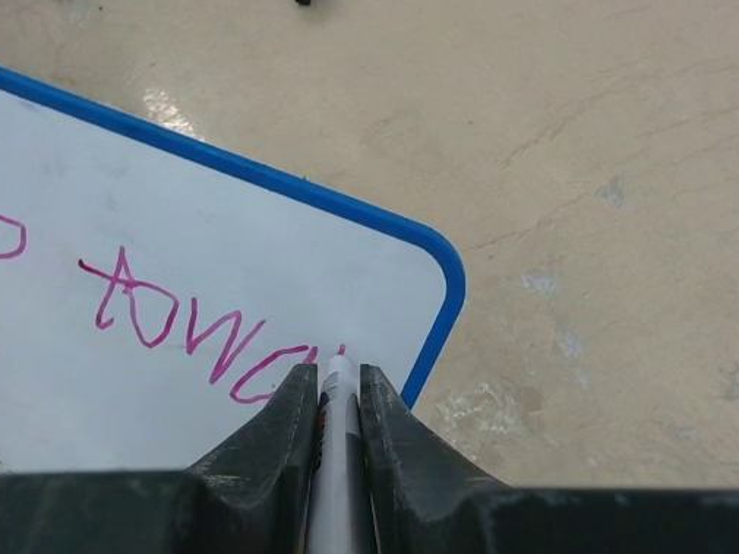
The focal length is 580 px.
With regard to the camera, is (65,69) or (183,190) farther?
(65,69)

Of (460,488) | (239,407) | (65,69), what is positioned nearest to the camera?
(460,488)

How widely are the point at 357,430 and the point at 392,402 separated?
1.0 cm

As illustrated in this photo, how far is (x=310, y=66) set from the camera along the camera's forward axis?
33.4 cm

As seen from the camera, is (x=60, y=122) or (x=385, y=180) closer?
(x=60, y=122)

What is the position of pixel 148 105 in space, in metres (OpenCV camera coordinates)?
(-0.124, -0.096, 0.323)

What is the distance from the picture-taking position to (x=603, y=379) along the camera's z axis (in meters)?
0.302

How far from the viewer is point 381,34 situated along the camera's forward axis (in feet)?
1.119

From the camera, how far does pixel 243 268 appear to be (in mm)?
191

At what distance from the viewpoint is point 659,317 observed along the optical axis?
0.311m

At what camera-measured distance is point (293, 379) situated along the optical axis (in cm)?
13.9

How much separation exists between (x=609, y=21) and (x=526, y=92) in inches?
2.77

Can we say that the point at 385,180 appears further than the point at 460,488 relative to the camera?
Yes

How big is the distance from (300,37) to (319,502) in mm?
302

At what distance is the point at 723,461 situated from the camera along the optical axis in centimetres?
29.5

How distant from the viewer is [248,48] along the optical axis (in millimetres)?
334

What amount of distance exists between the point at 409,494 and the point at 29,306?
0.193 metres

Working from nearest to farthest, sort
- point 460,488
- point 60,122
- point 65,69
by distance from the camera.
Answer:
point 460,488, point 60,122, point 65,69

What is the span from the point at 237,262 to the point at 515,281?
0.562 feet

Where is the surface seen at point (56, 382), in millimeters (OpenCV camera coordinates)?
(-127, 43, 225)

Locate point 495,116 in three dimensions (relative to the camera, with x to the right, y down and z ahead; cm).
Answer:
(7.1, -9.0, 33.2)

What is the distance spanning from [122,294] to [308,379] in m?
0.099

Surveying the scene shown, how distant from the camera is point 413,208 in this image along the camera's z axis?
0.317 metres
